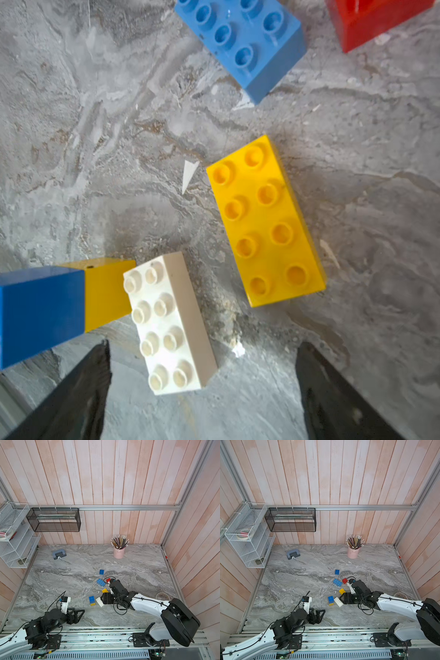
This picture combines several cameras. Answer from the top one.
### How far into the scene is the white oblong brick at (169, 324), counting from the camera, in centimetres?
13.0 cm

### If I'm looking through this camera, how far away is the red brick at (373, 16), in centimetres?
9.7 cm

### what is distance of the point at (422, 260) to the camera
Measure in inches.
4.1 in

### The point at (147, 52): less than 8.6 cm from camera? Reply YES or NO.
NO

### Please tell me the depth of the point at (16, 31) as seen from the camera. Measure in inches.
9.3 in

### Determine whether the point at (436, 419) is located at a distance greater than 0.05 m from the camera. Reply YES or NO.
YES

